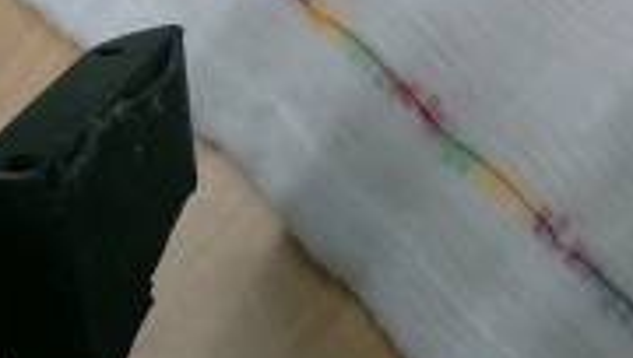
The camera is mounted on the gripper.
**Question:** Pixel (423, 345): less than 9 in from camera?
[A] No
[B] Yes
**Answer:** B

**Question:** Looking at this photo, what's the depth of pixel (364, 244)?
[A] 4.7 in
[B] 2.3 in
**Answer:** A

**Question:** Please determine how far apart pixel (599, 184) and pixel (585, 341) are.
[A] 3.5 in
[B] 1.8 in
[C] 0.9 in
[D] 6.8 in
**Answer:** C

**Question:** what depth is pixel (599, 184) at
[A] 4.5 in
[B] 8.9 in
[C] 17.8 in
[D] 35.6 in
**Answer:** A

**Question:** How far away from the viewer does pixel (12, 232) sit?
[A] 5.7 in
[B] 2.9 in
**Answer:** B

